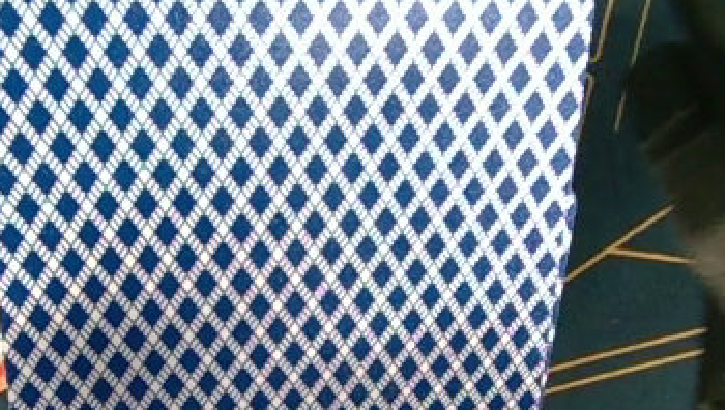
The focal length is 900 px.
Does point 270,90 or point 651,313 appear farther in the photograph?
point 651,313

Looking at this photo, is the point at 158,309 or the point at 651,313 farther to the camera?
the point at 651,313

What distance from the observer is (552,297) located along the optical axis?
10.7 cm

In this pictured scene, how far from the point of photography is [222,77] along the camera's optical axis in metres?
0.091

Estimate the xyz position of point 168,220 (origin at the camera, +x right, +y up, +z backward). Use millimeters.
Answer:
(-21, -2, -95)

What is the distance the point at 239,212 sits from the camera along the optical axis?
0.096 meters

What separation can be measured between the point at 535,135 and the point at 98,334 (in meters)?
0.053

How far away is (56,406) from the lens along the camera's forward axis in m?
0.099

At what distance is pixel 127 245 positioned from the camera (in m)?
0.095

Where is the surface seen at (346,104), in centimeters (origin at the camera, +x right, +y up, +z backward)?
(-0.2, 1.0, -9.5)

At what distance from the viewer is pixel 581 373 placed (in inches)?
10.90

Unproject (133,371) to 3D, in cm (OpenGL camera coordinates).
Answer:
(-2.6, -1.9, -10.0)

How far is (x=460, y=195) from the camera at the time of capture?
100 millimetres

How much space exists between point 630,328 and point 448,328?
185 millimetres

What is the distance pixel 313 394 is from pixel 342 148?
30 mm

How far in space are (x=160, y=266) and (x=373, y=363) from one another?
0.090 ft

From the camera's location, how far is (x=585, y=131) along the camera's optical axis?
0.841 feet

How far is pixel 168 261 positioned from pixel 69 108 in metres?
0.019

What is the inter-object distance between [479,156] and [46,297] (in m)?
0.050

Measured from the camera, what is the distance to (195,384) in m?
0.101
